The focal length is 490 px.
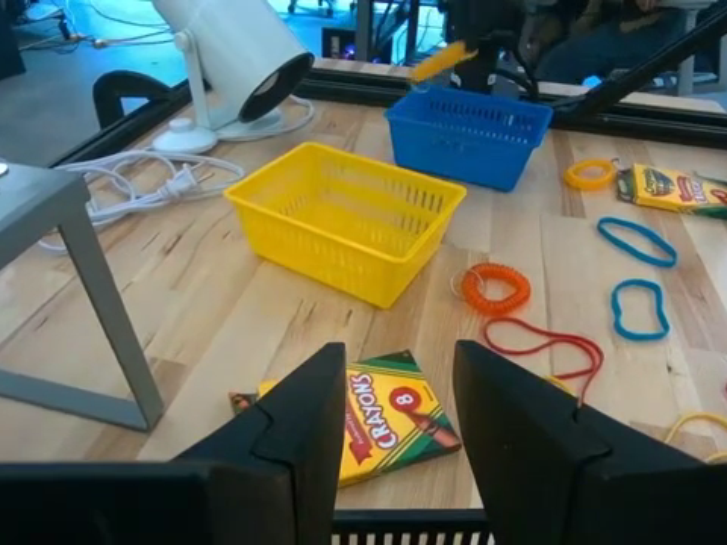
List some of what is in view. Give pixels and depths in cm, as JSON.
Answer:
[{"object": "crayon box", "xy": [388, 417], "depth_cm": 27.0}]

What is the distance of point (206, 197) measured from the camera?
46.5 cm

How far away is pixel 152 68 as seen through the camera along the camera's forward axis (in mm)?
3324

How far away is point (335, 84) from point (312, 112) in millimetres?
89

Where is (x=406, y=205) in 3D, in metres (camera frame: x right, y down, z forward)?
(0.035, -0.055, 0.404)

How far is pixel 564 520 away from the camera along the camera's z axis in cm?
6.2

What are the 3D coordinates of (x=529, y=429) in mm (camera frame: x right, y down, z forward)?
(24, 22, 70)

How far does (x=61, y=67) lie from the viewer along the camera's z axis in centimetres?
329.1

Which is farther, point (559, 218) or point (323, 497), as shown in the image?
point (559, 218)

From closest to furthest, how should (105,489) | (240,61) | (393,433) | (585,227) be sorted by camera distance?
(105,489) → (393,433) → (585,227) → (240,61)

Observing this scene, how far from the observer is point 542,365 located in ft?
1.042

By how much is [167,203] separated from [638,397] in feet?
1.337

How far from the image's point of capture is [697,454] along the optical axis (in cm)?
27.0

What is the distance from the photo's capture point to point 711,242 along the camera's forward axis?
436mm

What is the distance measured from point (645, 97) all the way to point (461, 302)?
52.8 cm

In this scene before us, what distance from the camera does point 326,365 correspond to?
8.9cm

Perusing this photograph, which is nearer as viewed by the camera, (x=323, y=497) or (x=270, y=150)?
(x=323, y=497)

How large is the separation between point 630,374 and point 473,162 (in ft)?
0.824
